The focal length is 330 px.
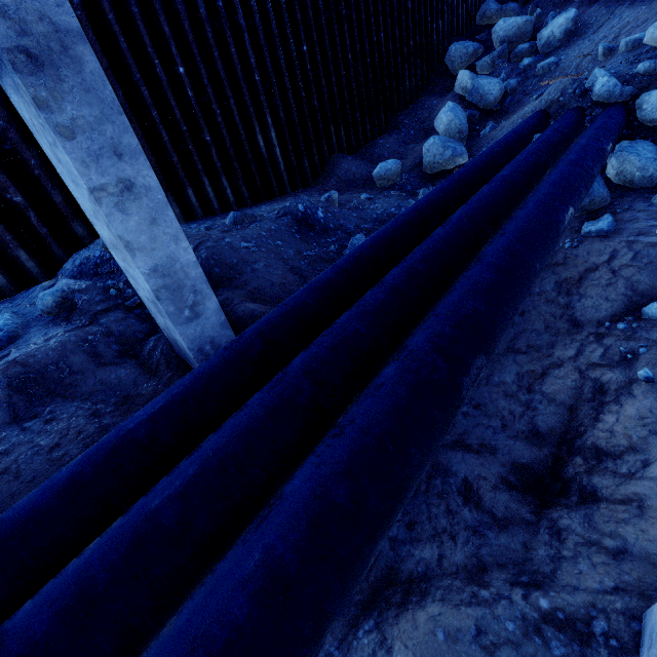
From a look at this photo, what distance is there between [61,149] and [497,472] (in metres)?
5.36

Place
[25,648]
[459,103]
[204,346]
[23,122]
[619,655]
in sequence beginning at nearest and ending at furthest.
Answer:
[25,648] → [619,655] → [204,346] → [23,122] → [459,103]

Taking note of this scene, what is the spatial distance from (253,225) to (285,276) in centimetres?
148

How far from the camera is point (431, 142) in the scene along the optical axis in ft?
32.3

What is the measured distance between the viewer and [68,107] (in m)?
2.65

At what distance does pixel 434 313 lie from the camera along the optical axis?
305 centimetres

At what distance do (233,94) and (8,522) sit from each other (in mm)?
9275

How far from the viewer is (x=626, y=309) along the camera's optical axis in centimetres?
472

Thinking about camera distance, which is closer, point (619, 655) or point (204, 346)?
point (619, 655)

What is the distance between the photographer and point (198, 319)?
3969mm

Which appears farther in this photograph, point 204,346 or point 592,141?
point 592,141

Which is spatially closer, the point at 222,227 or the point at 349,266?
the point at 349,266

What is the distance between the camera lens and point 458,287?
129 inches

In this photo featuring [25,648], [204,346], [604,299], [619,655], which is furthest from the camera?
[604,299]

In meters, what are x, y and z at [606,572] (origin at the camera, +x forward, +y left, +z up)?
(2.82, -2.39, -2.10)

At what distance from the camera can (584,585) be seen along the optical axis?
2.78 metres

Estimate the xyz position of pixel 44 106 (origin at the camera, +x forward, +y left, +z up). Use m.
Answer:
(2.55, 2.20, 1.72)

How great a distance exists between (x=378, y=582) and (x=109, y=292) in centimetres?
538

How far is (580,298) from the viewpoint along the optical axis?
5.12 meters

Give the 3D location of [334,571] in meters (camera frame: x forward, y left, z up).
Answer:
(1.69, -0.03, -1.25)

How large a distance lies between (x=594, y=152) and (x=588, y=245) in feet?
5.23

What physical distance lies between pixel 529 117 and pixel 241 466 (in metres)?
10.8

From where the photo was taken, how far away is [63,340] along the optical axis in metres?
4.48
